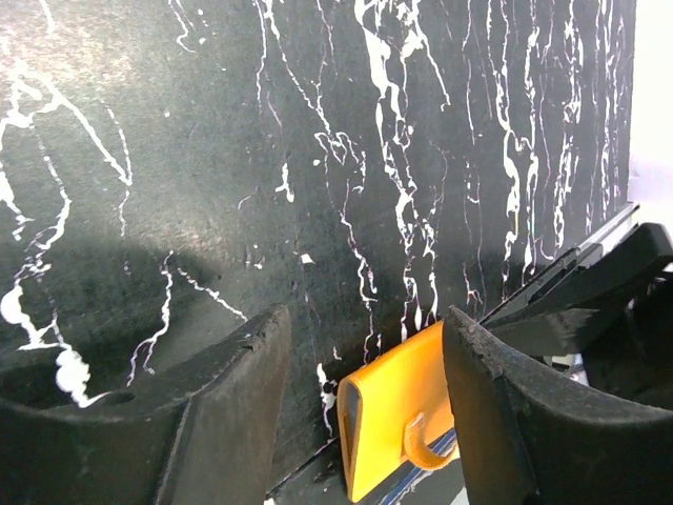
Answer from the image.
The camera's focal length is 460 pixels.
**Guess how far the spot at pixel 51,167 is from the lens.**
approx. 5.3 inches

**Compare the depth of the spot at pixel 196,262 and the spot at pixel 27,79; which is closer to the camera?**
the spot at pixel 27,79

**what is distance of the spot at pixel 344,433 to the camera**
approx. 8.6 inches

**How far away from the viewer does the spot at pixel 445,227 sit?**
approx. 11.2 inches

**Give the depth of the spot at pixel 447,182 relative to the camera.**
approx. 11.0 inches

**Guess how far the spot at pixel 557,148 is from the lens.**
approx. 16.1 inches

**What is the distance between the spot at pixel 344,433 and the spot at pixel 51,167, measured point to point?**
approx. 6.5 inches

